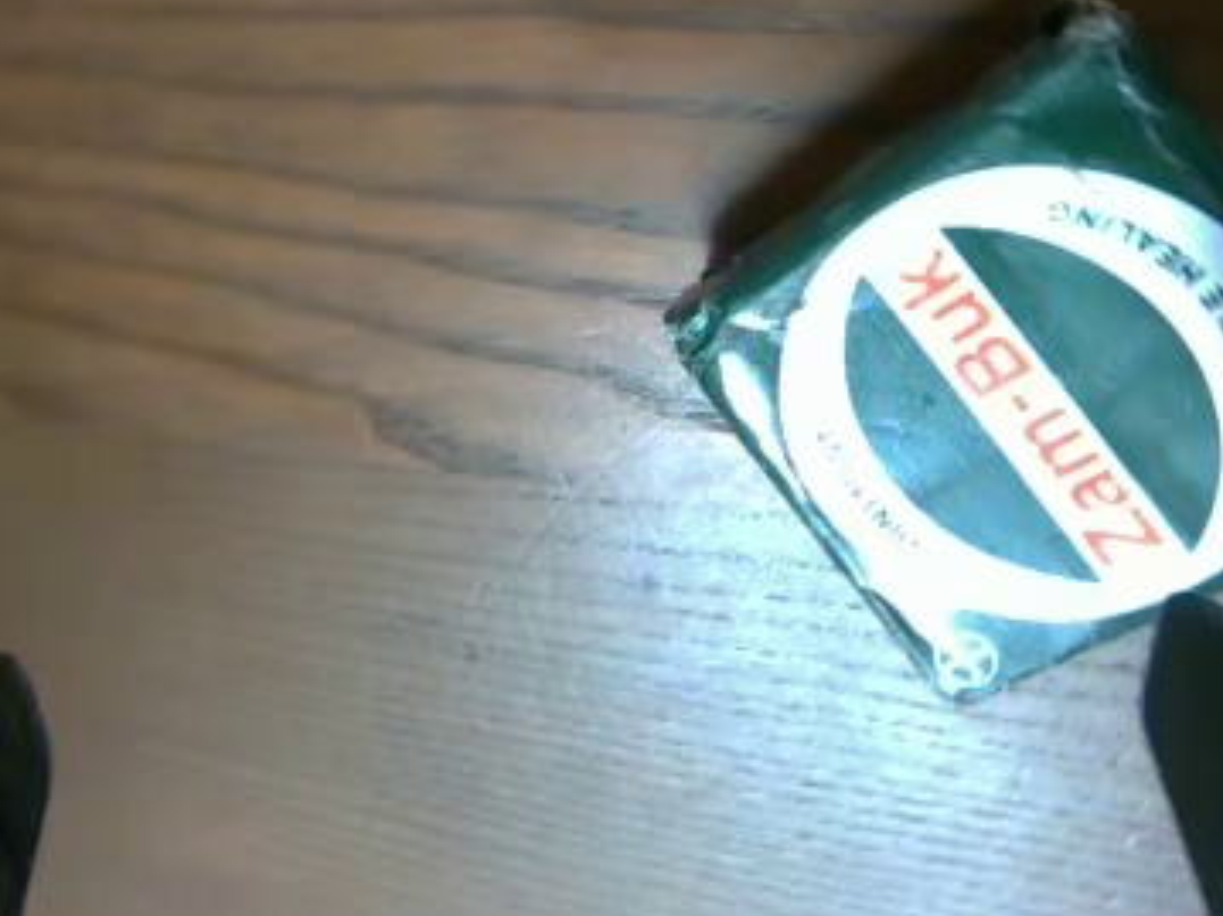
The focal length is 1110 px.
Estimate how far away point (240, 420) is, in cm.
20.2
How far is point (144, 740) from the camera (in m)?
0.24
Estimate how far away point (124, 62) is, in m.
0.18
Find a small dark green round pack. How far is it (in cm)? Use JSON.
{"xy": [1054, 386], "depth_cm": 12.2}
